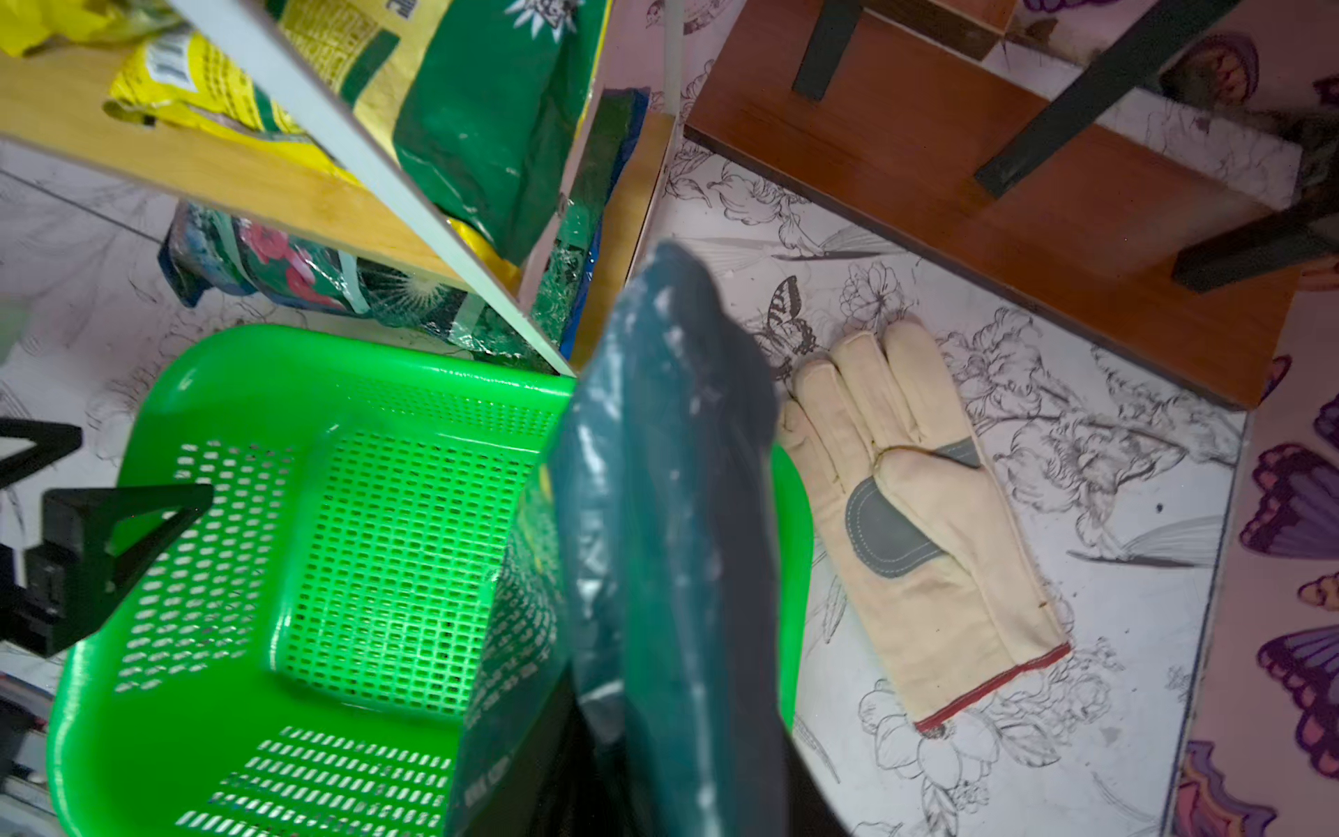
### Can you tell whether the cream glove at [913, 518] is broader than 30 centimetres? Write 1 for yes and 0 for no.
0

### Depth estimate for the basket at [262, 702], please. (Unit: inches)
approximately 12.6 inches

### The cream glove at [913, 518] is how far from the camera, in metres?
approximately 0.338 metres

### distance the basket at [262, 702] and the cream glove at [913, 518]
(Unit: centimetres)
approximately 46.7 centimetres

